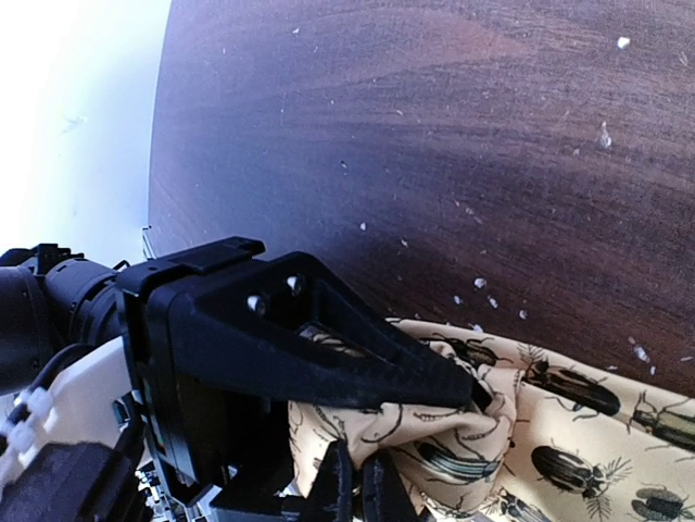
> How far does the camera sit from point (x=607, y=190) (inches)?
2.9 inches
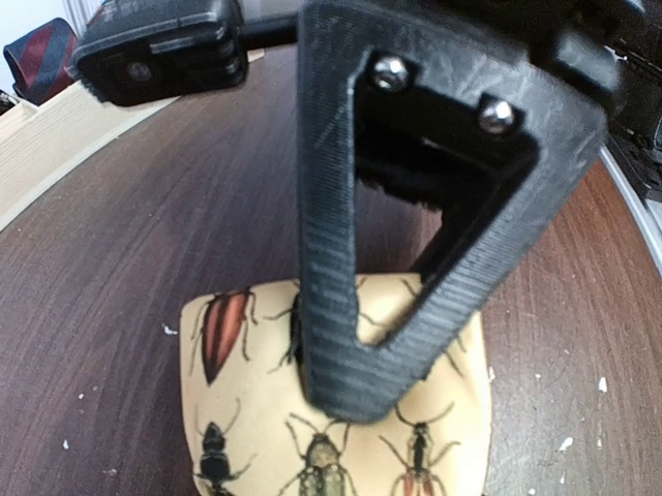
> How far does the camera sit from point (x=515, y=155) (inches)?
2.4 inches
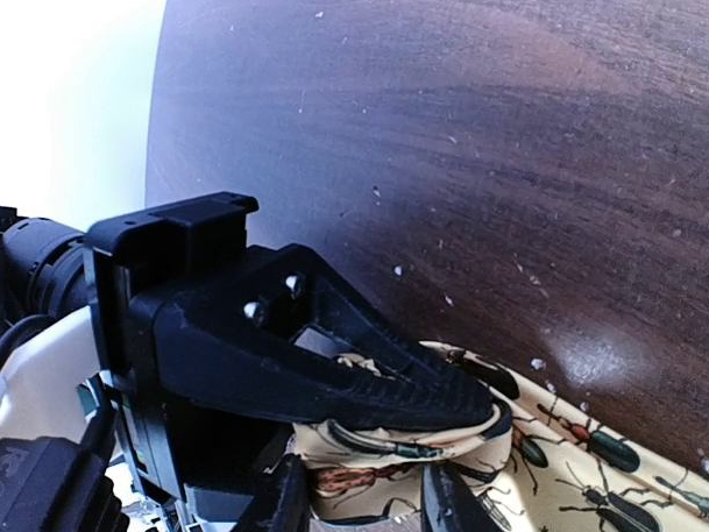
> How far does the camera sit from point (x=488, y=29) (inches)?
3.5 inches
